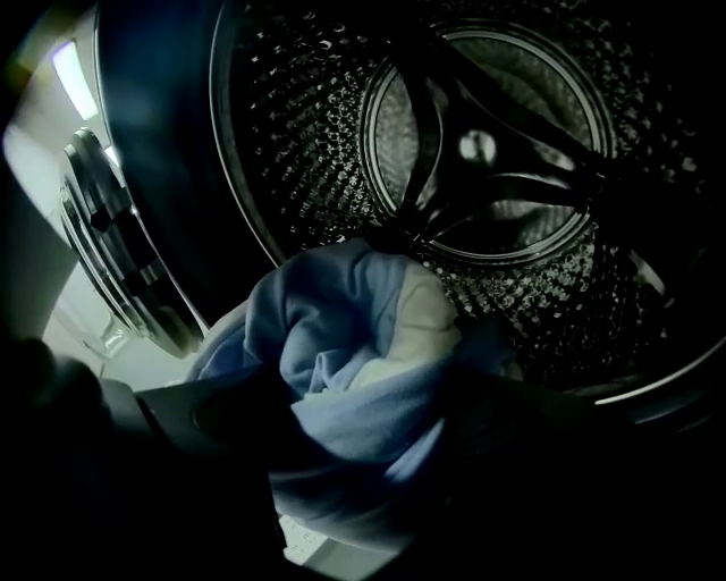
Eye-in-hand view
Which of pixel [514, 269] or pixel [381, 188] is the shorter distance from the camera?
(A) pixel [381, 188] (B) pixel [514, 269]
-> B
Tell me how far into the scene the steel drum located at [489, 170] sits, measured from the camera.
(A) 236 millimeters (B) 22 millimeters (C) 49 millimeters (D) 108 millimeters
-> A
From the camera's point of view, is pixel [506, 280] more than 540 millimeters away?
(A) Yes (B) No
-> B
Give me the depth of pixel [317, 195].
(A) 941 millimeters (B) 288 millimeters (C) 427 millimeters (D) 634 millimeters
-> B
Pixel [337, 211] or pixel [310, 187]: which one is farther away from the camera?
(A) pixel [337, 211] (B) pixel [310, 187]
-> A
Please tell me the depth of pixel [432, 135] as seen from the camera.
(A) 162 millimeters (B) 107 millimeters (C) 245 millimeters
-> C
